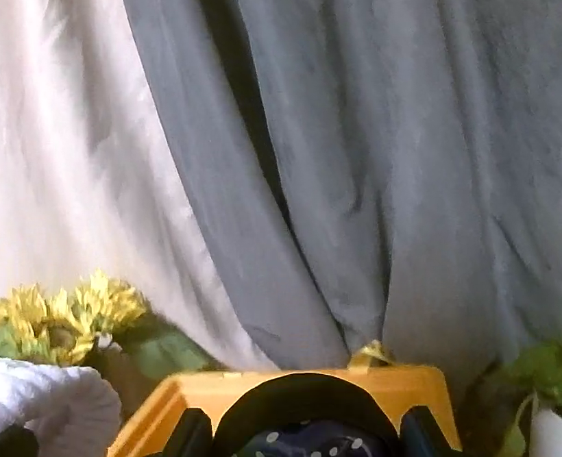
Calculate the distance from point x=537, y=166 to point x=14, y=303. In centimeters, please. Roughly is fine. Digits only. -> 55
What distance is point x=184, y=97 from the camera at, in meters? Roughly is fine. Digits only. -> 0.41
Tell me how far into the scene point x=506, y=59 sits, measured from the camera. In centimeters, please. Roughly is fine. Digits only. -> 35
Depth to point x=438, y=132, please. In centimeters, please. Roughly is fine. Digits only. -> 33
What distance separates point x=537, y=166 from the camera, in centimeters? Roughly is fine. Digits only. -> 34
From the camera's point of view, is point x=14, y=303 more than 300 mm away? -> yes
